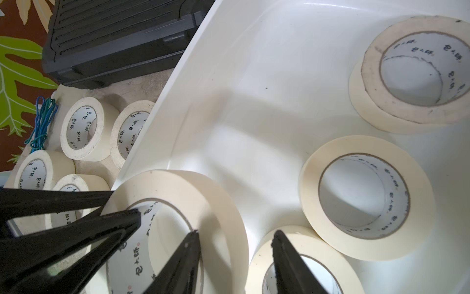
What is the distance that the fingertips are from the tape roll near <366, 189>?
7.5 inches
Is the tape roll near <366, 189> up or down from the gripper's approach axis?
down
